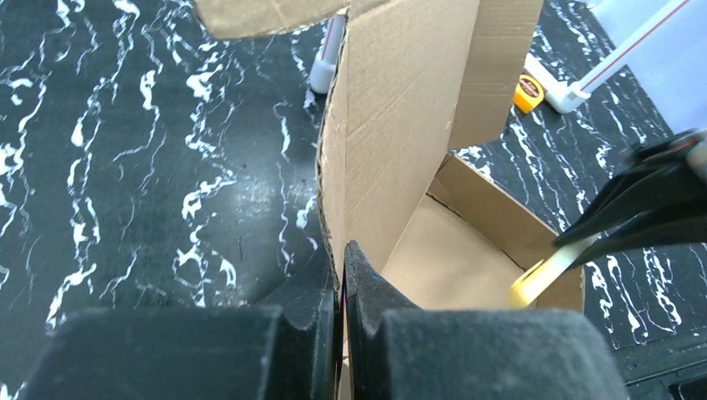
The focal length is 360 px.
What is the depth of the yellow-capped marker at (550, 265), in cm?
30.8
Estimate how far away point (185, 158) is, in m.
0.359
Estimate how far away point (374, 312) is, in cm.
7.5
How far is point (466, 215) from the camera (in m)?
0.415
